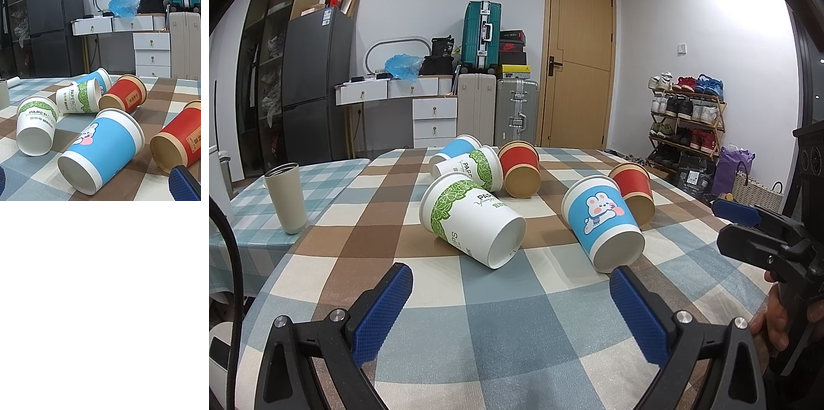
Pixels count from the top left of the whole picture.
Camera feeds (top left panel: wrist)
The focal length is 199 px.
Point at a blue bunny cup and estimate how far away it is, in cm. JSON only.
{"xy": [100, 151], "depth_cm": 20.6}
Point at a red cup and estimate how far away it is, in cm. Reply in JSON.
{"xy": [188, 136], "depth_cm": 20.5}
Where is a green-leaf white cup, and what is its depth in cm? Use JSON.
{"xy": [36, 126], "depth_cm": 27.7}
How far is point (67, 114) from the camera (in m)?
0.43
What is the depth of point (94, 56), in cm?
281.8
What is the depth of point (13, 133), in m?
0.37
